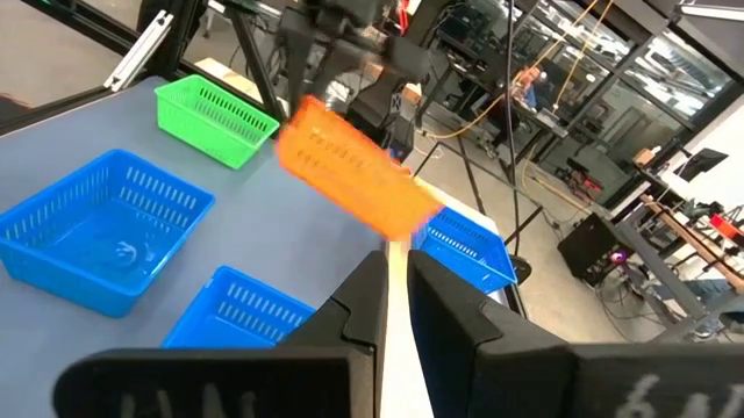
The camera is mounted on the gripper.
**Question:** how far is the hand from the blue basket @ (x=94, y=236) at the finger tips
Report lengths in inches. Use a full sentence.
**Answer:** The blue basket @ (x=94, y=236) sits 15 in from the gripper's fingertips.

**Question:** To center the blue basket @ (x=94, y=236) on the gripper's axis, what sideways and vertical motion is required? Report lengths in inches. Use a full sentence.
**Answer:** The in-plane displacement from the gripper axis to the blue basket @ (x=94, y=236) amounts to 11 in left and 4 in down.

